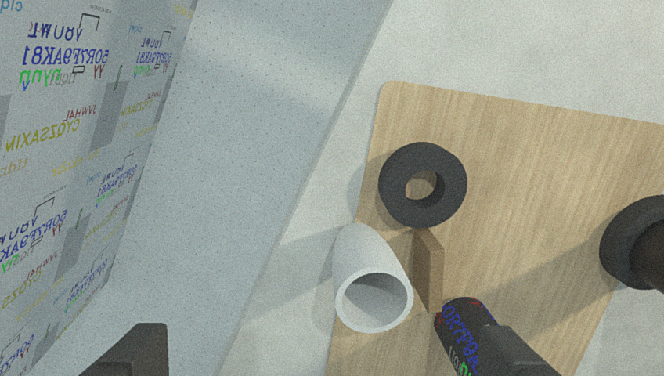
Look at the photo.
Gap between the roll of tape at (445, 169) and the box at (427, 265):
0.008 metres
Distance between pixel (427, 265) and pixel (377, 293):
0.047 metres
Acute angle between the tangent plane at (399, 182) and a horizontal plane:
0°
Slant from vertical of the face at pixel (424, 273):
0°
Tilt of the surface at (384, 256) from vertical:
1°
